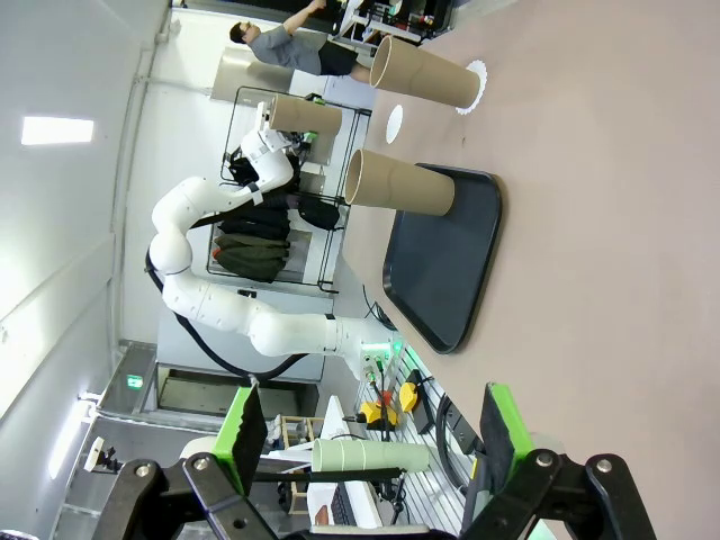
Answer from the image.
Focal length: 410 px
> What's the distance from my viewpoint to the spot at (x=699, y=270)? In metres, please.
0.23
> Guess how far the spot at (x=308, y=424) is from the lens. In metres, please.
3.77
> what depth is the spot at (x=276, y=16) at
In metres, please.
3.61
